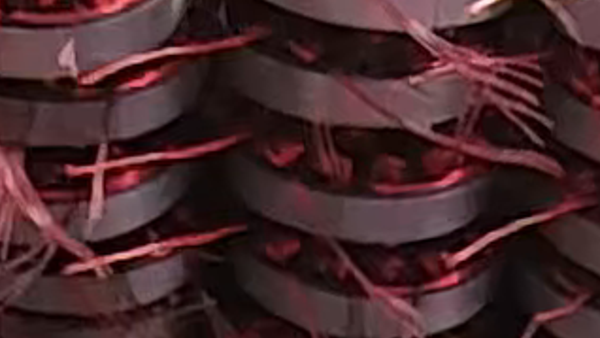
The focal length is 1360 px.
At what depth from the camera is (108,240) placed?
16.30 inches

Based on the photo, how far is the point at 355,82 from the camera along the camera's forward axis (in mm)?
381

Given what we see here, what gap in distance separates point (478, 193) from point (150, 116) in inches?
3.99

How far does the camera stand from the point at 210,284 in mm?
423

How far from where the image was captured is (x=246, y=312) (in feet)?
1.393

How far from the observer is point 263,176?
0.409 m

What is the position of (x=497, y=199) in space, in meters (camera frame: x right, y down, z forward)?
(0.060, 0.009, 0.416)

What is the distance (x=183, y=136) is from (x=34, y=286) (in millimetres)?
66

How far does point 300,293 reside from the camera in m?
0.405

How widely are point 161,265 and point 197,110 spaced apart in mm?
49

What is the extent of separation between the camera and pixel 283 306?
413 millimetres

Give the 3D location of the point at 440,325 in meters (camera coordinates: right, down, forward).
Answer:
(0.044, 0.049, 0.431)

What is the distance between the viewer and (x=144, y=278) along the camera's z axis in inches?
16.34

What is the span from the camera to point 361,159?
1.307 ft

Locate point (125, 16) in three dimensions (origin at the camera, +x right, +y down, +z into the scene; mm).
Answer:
(-46, -41, 366)

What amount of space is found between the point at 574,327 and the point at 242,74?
12.7 cm
